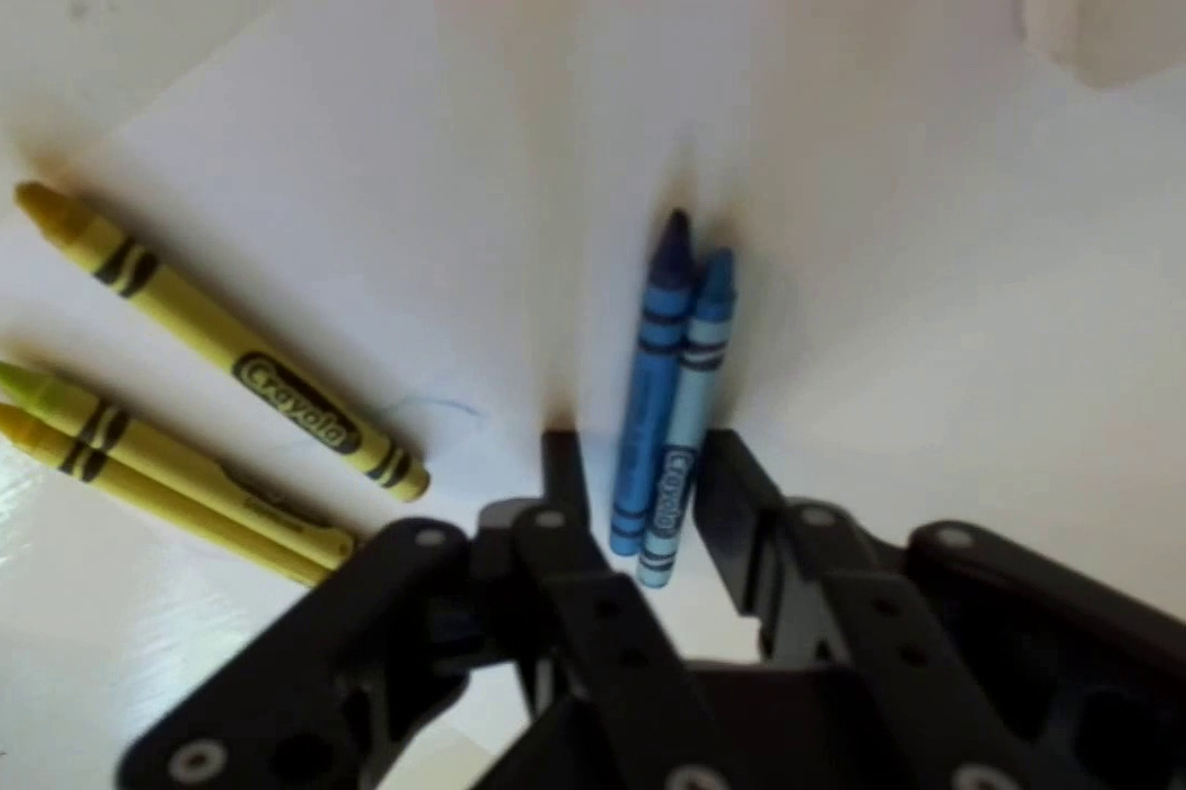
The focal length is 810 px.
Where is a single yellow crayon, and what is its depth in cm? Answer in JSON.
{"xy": [212, 335], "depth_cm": 13.6}
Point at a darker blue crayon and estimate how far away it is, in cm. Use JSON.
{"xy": [649, 406], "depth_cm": 15.4}
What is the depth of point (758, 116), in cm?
12.6
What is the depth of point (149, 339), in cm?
14.5
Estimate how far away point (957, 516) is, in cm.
19.3
